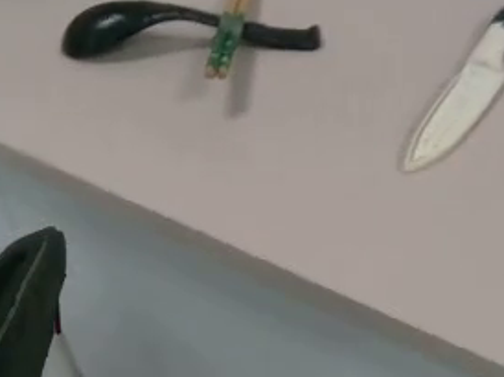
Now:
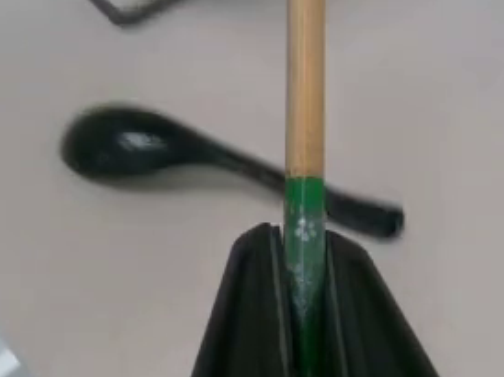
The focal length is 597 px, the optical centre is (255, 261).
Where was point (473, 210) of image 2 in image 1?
[324, 16]
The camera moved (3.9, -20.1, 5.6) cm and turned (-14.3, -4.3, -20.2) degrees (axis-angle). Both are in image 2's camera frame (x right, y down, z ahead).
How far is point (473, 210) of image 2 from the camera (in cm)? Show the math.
In image 1: (324, 16)
Lens distortion: small
Without the rotation = (324, 16) rotated by (14.3, 4.3, 20.2) degrees = (506, -129)
Shift in y = -129 - 210 = -339 px
Pixels from centre = -129 - 261 = -390 px
Depth = (focal length * move down - pixels from centre * move ahead) / shift = (597 * (-20.1) - (-390) * 5.6) / (-339) = (-11999.7 - (-2184)) / (-339) = -9815.7 / (-339) = 29.0 cm
